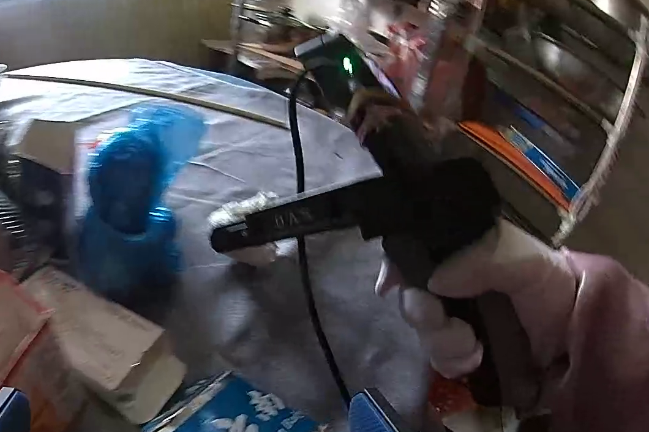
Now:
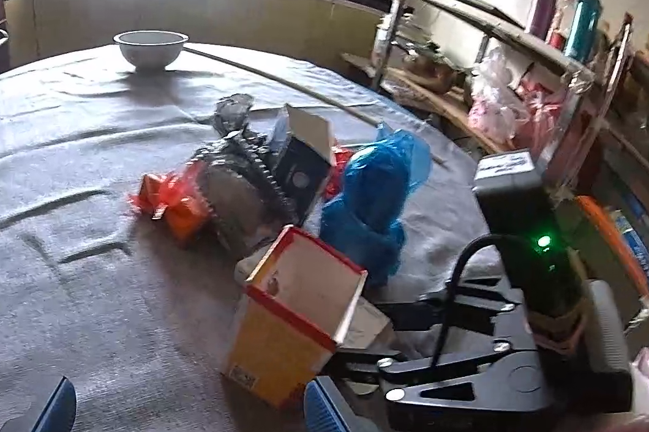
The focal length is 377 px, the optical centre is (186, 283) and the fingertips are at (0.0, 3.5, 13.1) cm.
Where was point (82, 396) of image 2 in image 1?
out of view
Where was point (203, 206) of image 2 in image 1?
out of view
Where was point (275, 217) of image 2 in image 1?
[18, 247]
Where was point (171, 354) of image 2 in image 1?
out of view
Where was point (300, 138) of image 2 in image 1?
[25, 156]
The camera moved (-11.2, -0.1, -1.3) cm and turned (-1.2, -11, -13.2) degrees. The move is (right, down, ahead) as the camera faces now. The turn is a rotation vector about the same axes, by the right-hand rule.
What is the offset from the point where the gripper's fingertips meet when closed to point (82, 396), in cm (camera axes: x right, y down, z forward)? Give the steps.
In image 1: out of view, so can't triangulate
Depth by eye ≈ 19.7 cm
Right of the camera ≈ -5.8 cm
Down from the camera ≈ 6.3 cm
From the fingertips = (right, down, depth) − fingertips = (-5.8, 6.3, 19.7) − (0.0, 3.5, 13.1) = (-5.8, 2.8, 6.6) cm
Between the fingers? no
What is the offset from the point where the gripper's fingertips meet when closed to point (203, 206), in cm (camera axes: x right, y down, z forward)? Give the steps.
In image 1: out of view, so can't triangulate
Depth by eye ≈ 25.8 cm
Right of the camera = (x − centre x) × depth ÷ focal length = (203 − 186) × 25.8 ÷ 377 = 1.2 cm
Down from the camera = (y − centre y) × depth ÷ focal length = (206 − 283) × 25.8 ÷ 377 = -5.3 cm
From the fingertips = (right, down, depth) − fingertips = (1.2, -5.3, 25.8) − (0.0, 3.5, 13.1) = (1.2, -8.8, 12.7) cm
Between the fingers? no
